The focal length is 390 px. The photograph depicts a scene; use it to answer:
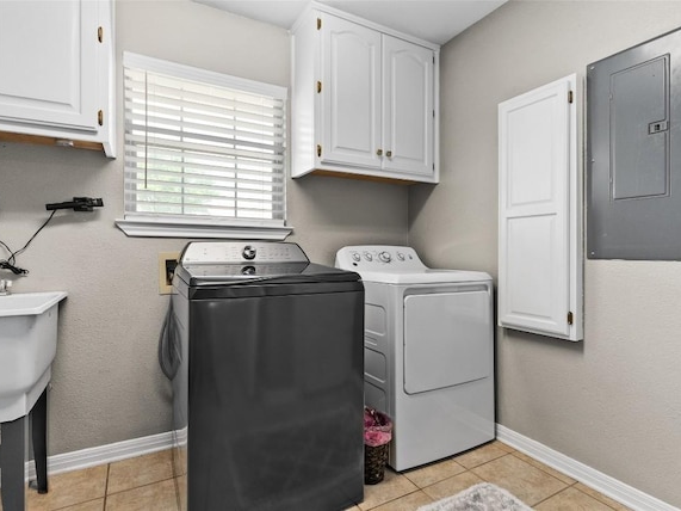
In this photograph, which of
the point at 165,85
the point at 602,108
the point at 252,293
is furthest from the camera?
the point at 165,85

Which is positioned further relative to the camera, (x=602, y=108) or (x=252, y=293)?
(x=602, y=108)

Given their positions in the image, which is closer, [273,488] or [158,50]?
[273,488]

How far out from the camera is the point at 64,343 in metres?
1.91

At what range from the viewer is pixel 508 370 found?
89.2 inches

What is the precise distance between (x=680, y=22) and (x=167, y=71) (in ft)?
7.77

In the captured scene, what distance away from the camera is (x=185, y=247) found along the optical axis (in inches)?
82.3

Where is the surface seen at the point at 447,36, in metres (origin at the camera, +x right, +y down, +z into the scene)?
(0.71, -1.45, 2.60)

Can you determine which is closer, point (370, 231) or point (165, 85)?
point (165, 85)

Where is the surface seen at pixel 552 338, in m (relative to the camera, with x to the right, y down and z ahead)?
(1.09, 0.43, 2.03)

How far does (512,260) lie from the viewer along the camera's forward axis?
6.98 feet

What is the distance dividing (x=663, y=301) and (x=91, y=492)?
2612 millimetres

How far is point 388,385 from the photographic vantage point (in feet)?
6.38

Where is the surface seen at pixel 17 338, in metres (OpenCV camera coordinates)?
(-1.11, 0.28, 1.30)

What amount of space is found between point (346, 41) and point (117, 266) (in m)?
1.82

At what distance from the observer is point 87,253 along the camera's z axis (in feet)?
6.37

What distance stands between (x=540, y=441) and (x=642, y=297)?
0.92 metres

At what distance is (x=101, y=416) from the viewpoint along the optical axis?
1987mm

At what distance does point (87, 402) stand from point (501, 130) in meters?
2.64

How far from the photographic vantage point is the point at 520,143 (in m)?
2.09

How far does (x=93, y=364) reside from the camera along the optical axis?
1.97 meters

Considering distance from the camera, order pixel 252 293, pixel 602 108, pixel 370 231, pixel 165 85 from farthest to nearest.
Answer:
pixel 370 231 → pixel 165 85 → pixel 602 108 → pixel 252 293

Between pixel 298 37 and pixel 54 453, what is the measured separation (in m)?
2.65
